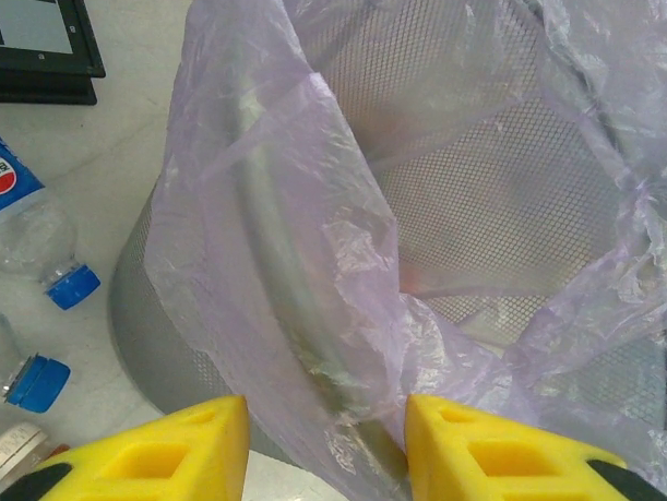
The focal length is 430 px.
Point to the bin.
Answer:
(144, 310)

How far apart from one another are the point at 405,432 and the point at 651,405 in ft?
0.62

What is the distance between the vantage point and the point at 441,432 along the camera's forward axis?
71 millimetres

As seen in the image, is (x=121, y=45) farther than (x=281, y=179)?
Yes

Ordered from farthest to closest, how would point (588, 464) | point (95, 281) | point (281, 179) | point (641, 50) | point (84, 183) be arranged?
1. point (84, 183)
2. point (95, 281)
3. point (641, 50)
4. point (281, 179)
5. point (588, 464)

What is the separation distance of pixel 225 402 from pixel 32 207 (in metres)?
0.25

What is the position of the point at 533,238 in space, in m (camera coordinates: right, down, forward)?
(0.124, -0.007, 0.269)

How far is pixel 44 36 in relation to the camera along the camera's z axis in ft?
0.98

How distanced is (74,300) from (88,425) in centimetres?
8.7

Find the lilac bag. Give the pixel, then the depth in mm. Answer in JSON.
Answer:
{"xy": [263, 211], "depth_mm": 84}

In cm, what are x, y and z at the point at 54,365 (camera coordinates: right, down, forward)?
(-17.1, 7.0, 25.4)

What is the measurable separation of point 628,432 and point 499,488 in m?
0.20

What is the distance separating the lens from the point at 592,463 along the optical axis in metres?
0.06

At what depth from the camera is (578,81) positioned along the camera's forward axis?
231 millimetres

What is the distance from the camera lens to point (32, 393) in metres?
0.24

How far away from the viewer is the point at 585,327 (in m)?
0.24

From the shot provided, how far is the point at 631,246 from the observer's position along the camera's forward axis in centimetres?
23.8

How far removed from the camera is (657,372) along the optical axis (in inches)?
8.49

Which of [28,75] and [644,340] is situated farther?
[28,75]
